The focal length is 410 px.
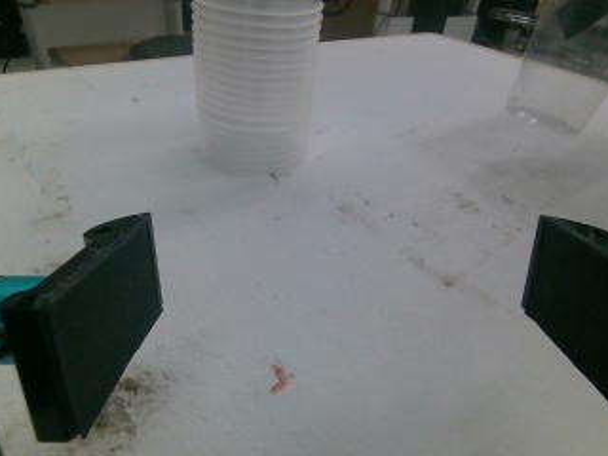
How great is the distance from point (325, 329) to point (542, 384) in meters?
0.082

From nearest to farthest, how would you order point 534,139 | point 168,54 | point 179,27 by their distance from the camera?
1. point 534,139
2. point 168,54
3. point 179,27

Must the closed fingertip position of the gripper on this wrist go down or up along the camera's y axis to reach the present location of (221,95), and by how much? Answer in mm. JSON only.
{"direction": "up", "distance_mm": 80}

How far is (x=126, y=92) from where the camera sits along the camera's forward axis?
340mm

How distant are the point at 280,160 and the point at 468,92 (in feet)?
0.918

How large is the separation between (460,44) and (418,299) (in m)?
0.575

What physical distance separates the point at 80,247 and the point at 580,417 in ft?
0.692

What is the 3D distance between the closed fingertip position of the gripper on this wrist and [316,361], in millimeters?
55

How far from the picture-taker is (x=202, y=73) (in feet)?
0.752

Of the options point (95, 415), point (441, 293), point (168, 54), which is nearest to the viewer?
point (95, 415)

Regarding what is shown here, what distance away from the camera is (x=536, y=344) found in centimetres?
16.6

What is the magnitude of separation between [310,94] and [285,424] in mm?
187

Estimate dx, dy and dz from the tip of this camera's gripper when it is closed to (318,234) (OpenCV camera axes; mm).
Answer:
(-2, -4, 97)

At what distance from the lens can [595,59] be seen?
0.262 meters

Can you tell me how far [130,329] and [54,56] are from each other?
5.852 feet

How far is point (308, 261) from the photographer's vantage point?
7.64 inches

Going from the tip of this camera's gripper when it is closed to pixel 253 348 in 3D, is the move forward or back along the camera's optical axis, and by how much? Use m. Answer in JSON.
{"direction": "forward", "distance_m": 0.038}

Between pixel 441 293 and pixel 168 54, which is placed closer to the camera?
pixel 441 293

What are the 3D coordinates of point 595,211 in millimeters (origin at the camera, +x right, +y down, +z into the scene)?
(184, -10, 259)

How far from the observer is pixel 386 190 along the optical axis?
0.827 feet

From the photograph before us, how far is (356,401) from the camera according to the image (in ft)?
0.455

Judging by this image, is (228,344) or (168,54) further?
(168,54)

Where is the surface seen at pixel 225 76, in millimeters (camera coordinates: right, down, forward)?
(-42, -81, 220)

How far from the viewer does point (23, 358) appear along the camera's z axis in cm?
6.0

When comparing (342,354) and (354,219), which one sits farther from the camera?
(354,219)

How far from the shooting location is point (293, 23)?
0.208 metres

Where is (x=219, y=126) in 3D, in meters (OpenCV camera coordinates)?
(-0.049, -0.058, 0.237)
